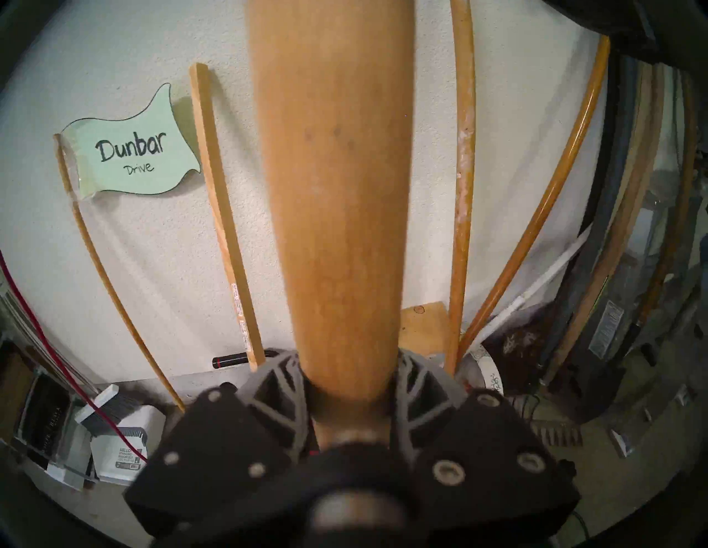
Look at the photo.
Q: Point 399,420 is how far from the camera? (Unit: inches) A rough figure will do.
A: 3
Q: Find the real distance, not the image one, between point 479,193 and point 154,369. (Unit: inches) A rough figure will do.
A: 30
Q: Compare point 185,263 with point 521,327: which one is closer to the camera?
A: point 185,263
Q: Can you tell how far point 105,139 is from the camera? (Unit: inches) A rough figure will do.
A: 13
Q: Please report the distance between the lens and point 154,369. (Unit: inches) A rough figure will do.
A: 20
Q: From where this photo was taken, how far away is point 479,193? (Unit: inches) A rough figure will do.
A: 21
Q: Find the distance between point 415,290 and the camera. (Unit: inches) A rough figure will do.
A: 27
